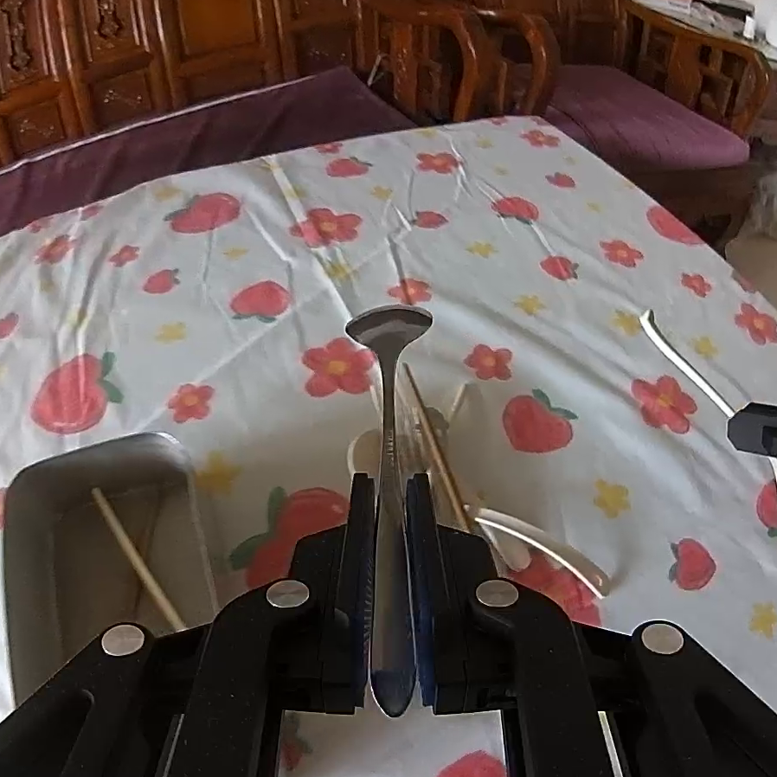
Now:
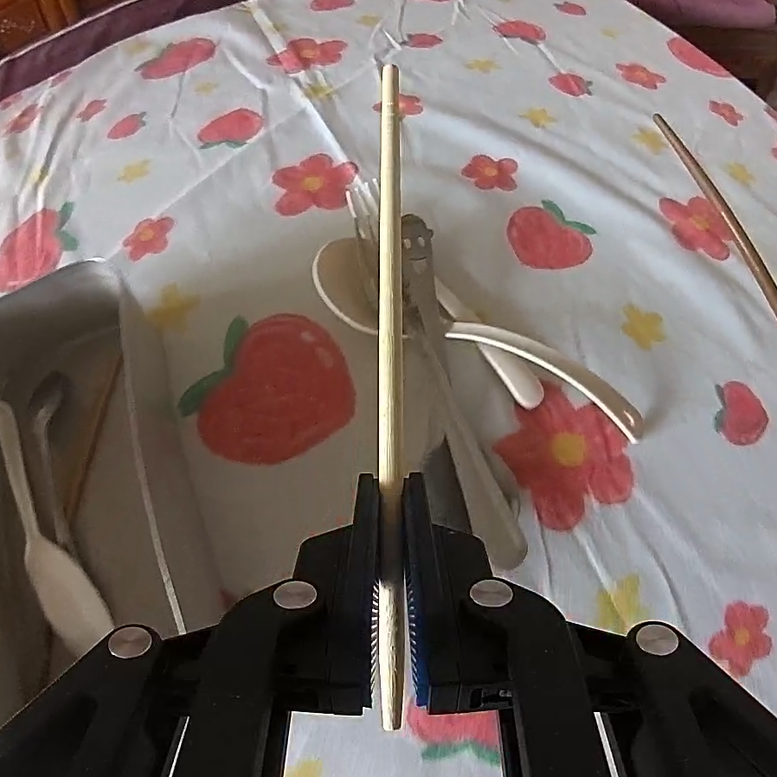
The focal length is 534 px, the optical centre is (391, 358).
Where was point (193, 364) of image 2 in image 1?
[240, 525]
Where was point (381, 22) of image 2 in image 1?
[392, 196]
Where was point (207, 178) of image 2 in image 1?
[242, 351]
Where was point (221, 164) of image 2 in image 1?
[254, 338]
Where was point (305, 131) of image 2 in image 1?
[328, 312]
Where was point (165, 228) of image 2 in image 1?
[206, 396]
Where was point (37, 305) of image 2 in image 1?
[101, 460]
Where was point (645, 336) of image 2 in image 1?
[613, 506]
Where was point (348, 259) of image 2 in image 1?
[374, 448]
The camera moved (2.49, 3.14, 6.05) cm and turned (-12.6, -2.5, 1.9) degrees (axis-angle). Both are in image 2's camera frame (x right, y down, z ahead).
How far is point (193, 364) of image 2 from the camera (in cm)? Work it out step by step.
Match in image 1: (240, 525)
Lens distortion: too large to triangulate
Estimated depth ≈ 25.4 cm
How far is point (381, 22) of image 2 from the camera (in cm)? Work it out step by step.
Match in image 1: (392, 196)
Lens distortion: too large to triangulate
Estimated depth ≈ 42.8 cm
